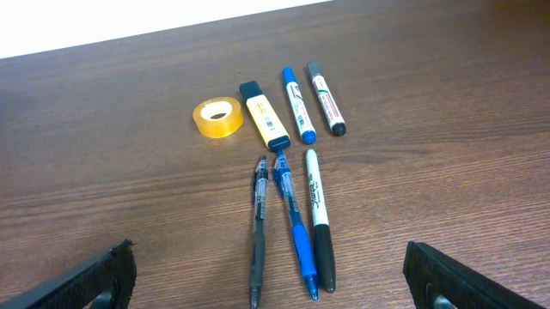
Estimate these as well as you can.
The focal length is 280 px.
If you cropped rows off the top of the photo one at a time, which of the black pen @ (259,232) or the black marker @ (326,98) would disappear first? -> the black marker
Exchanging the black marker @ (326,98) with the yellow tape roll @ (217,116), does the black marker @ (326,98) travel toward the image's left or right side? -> left
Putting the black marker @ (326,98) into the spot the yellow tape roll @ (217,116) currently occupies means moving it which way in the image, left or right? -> left
